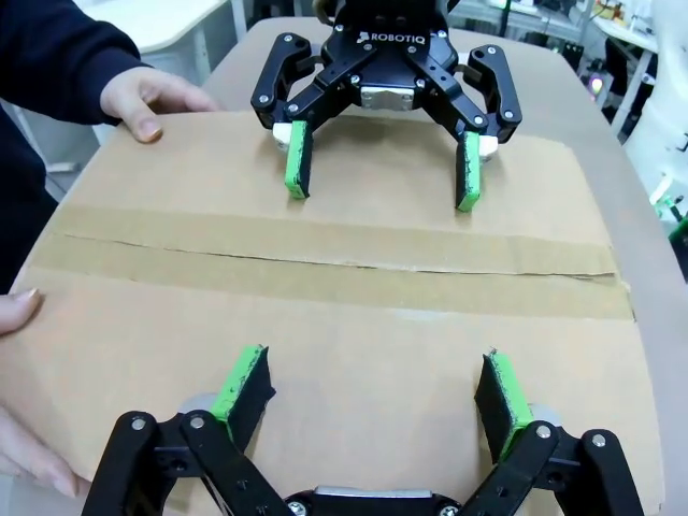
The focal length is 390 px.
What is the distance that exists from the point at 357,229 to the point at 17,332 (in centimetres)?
19.4

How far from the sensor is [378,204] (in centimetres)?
20.3

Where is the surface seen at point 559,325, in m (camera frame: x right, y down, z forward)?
(0.098, 0.028, 0.158)

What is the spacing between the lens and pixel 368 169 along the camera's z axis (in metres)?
0.221

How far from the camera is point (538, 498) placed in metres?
0.110

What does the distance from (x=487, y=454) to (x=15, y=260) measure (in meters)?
0.455

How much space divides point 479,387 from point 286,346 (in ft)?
0.255

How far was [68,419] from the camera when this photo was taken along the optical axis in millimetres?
129

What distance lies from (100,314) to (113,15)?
122.5 cm

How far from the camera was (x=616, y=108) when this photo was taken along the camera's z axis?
1563mm

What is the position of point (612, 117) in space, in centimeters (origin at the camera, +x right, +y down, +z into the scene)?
(135.4, -73.8, 154.0)

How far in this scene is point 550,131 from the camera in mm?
428

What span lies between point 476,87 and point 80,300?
0.257 m

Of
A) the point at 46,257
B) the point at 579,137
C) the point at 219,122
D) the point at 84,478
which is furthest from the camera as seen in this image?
the point at 579,137

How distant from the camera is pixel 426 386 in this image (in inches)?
5.70

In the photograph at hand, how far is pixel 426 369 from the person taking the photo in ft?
0.490

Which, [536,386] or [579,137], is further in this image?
[579,137]

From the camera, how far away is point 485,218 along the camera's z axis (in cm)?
19.7

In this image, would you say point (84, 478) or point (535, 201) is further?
point (535, 201)

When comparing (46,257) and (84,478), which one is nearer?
(84,478)

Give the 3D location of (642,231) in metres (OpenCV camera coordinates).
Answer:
(0.323, -0.035, 0.334)

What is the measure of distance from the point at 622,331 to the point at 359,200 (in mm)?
150

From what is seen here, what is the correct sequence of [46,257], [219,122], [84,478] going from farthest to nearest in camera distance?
[219,122] → [46,257] → [84,478]
